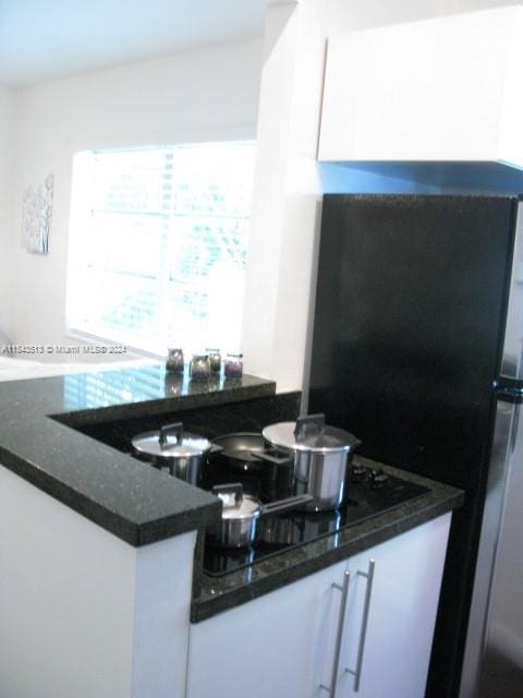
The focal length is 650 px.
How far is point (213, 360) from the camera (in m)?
1.939
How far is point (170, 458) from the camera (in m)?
1.384
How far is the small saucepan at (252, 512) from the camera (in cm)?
127.2
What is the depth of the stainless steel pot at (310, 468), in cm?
149.5
